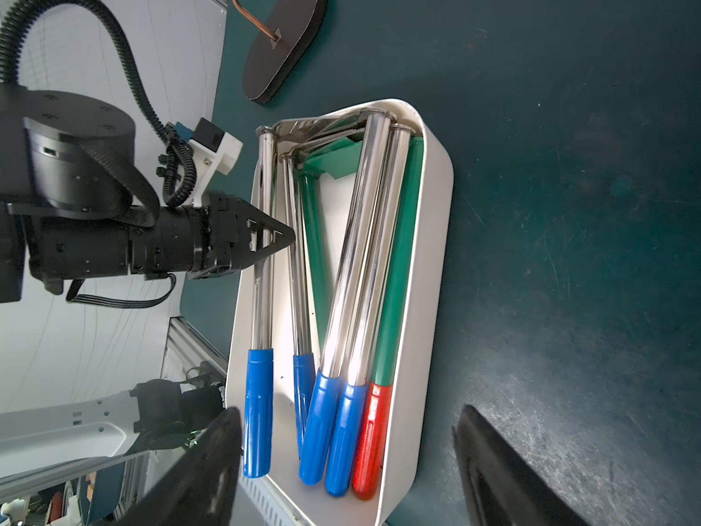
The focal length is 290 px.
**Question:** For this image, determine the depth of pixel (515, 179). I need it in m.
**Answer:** 0.265 m.

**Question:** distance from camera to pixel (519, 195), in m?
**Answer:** 0.262 m.

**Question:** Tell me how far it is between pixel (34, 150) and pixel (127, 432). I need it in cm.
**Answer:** 36.3 cm.

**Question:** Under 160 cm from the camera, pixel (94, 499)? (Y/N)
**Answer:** Y.

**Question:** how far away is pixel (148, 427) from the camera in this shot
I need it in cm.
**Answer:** 39.9 cm.

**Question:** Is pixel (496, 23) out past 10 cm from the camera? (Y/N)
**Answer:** Y.

